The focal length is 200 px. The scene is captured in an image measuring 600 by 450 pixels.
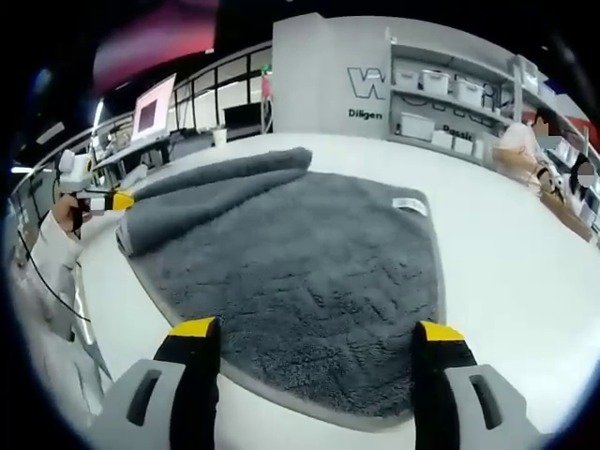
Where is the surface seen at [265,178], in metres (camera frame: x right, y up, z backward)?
(-0.071, 0.087, -0.313)

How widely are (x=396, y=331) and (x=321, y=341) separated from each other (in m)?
0.049

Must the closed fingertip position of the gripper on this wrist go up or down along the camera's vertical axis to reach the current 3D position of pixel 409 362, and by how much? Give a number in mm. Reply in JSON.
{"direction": "down", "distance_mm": 23}

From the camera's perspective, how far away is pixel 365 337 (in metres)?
0.107

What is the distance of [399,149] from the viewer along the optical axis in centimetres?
69.9

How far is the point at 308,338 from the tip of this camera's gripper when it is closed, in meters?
0.025

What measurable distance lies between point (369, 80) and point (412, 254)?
3229 millimetres

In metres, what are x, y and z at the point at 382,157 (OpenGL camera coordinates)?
(0.215, 0.216, -0.525)

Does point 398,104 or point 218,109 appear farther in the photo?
point 218,109

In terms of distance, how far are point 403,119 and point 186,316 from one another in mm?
2724

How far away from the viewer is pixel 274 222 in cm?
22.0

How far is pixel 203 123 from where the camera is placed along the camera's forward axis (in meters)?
4.172

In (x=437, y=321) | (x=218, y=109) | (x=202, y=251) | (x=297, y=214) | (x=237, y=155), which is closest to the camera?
(x=437, y=321)

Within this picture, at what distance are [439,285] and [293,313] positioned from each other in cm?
12.1

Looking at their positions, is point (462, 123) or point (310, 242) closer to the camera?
point (310, 242)

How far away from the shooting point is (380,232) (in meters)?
0.201

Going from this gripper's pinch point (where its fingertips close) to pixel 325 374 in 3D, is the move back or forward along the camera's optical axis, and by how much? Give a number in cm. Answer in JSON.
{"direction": "back", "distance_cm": 3.9}

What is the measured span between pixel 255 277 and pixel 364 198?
7.39 inches

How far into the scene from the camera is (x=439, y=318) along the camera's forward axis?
0.364ft

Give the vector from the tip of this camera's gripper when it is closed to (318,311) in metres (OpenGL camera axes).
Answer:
(-0.005, 0.002, 0.002)

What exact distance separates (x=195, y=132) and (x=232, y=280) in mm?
3511

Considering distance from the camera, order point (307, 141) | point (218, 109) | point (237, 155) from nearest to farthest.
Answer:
point (237, 155), point (307, 141), point (218, 109)

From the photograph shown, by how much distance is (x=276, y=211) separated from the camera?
0.242 metres

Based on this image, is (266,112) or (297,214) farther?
(266,112)

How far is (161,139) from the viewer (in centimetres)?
51.5

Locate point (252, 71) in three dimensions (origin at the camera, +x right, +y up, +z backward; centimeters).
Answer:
(-123.5, 351.8, -316.5)

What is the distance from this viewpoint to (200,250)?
0.179m
